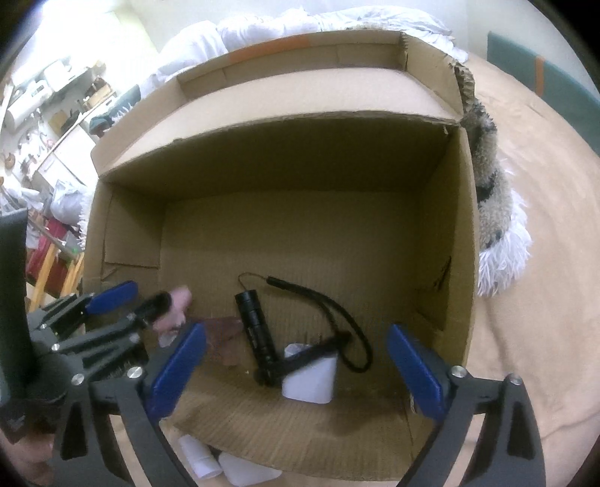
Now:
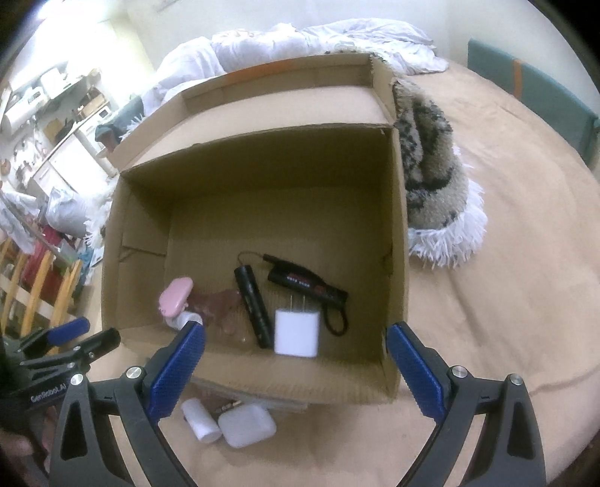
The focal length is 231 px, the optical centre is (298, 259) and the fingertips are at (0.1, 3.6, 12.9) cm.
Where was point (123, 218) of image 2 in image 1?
[104, 229]
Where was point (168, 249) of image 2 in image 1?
[160, 260]
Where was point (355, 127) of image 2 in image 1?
[404, 118]
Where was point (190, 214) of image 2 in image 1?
[185, 218]
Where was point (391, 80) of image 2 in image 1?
[446, 61]
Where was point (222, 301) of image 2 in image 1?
[221, 328]
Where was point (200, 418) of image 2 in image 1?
[199, 456]
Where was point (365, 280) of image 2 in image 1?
[396, 312]
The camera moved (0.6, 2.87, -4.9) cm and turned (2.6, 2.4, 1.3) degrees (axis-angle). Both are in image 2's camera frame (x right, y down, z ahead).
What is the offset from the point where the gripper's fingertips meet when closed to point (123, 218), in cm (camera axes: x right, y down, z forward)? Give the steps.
Same point in image 1: (104, 229)
Lens distortion: too large to triangulate
Estimated depth ≈ 20.6 cm
Right of the camera ≈ -20.1 cm
Down from the camera ≈ -4.8 cm
From the fingertips = (right, down, depth) - fingertips = (-20.1, -4.8, 20.6) - (0.1, 3.6, 12.9) = (-20.2, -8.4, 7.7) cm
Between the fingers? no
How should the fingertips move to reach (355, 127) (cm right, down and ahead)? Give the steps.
Same point in image 1: (404, 118)
Lens distortion: too large to triangulate
Estimated depth ≈ 13.6 cm
Right of the camera ≈ 3.9 cm
Down from the camera ≈ -9.1 cm
From the fingertips = (right, down, depth) - fingertips = (3.9, -9.1, 13.6) - (0.1, 3.6, 12.9) = (3.8, -12.7, 0.7) cm
Between the fingers? no
